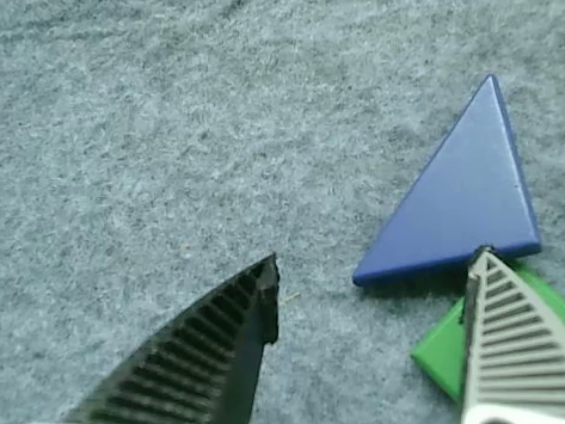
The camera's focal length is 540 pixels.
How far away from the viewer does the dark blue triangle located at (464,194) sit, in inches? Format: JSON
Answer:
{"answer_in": 5.2}
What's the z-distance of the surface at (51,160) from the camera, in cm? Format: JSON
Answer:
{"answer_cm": 18.3}
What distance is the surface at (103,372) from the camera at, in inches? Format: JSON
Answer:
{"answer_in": 6.5}
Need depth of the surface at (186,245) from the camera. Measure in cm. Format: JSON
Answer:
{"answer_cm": 16.4}
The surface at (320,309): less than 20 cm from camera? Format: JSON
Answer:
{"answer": true}
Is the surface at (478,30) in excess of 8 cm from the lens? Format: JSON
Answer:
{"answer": true}
